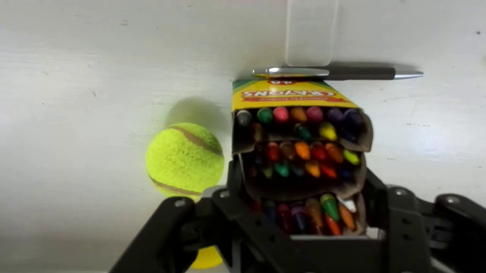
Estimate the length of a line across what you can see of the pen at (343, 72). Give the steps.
Real span ≈ 13.5 cm
Endpoints: (253, 74), (422, 72)
Span in pixels = √((422 - 253)² + (74 - 72)²) = 169 px
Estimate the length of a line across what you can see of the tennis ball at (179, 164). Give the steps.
Real span ≈ 5.9 cm
Endpoints: (155, 185), (214, 135)
Span in pixels = √((214 - 155)² + (185 - 135)²) = 77 px
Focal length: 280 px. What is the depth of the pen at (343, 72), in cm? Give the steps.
Distance from the camera = focal length · real span / span in pixels = 280 · 13.5 / 169 = 22.4 cm
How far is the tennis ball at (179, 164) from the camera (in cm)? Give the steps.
Distance from the camera = focal length · real span / span in pixels = 280 · 5.9 / 77 = 21.5 cm
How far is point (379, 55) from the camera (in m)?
0.216
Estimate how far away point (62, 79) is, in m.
0.226
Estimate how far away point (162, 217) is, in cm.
10.4
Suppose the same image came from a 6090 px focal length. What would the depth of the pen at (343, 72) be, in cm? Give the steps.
Distance from the camera = focal length · real span / span in pixels = 6090 · 13.5 / 169 = 486.5 cm
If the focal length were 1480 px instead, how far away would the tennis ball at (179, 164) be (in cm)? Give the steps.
Distance from the camera = focal length · real span / span in pixels = 1480 · 5.9 / 77 = 113.4 cm
